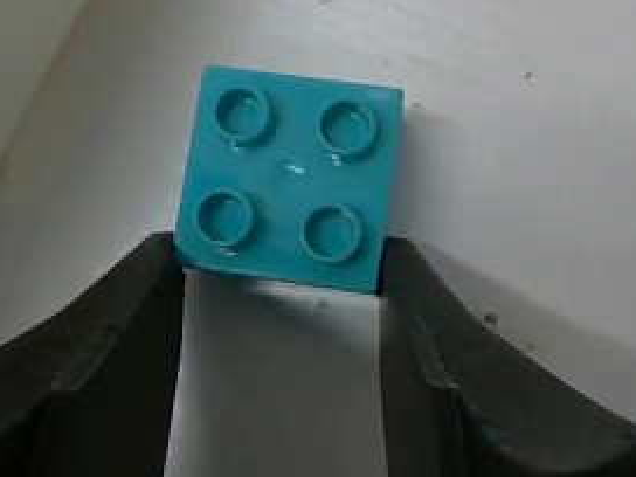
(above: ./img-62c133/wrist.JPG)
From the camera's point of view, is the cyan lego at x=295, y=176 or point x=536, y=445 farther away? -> the cyan lego at x=295, y=176
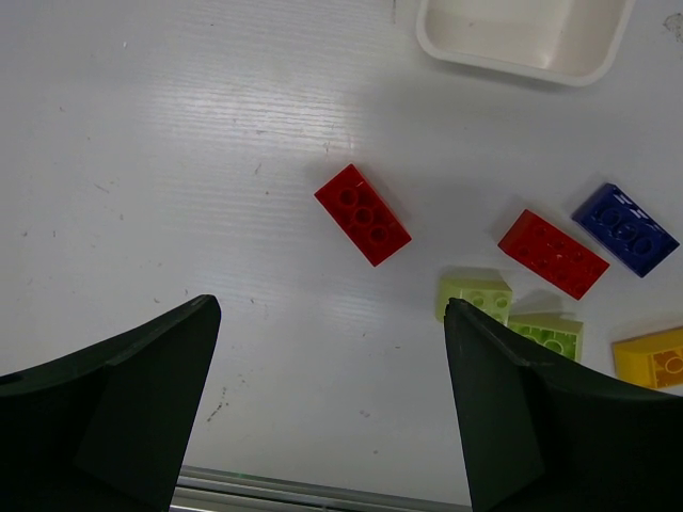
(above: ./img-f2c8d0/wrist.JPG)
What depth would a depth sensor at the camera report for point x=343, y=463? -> 36.3 cm
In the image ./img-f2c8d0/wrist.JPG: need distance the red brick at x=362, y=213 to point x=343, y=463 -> 22.6 cm
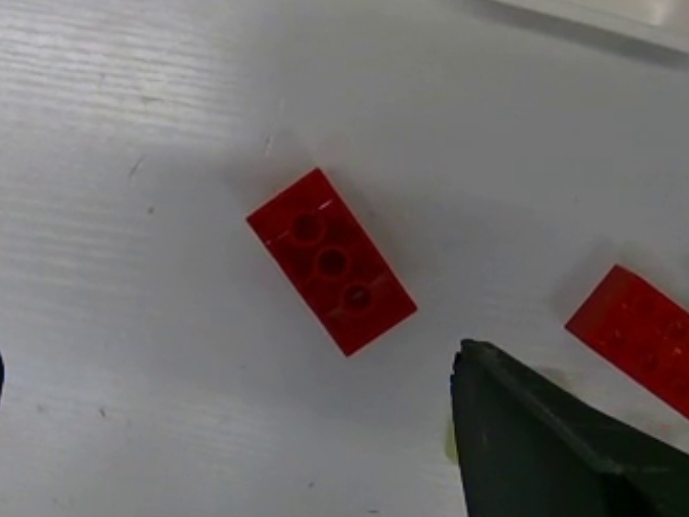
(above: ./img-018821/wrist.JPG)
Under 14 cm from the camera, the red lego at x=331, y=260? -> no
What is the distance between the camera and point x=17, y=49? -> 28.7 cm
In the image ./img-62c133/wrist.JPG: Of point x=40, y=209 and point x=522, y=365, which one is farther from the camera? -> point x=40, y=209
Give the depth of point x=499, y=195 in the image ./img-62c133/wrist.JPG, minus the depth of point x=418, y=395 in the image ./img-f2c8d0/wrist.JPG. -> -18.9 cm
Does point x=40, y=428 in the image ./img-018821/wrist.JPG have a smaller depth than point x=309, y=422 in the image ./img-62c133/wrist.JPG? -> no
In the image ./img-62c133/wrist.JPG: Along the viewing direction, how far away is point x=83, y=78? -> 15.8 cm
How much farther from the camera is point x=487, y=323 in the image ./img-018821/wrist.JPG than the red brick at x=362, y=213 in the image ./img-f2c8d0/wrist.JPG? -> 5.4 cm
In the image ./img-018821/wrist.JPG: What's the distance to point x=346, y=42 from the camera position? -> 30.0 cm
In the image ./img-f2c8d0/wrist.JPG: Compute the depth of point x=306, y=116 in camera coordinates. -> 27.6 cm
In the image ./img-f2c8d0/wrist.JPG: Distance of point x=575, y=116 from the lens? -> 26.5 cm
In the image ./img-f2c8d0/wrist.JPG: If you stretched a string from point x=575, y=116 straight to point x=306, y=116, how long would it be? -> 17.3 cm
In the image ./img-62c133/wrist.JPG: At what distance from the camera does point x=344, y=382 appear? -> 14.9 cm
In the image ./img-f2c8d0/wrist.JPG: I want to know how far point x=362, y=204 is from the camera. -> 27.1 cm
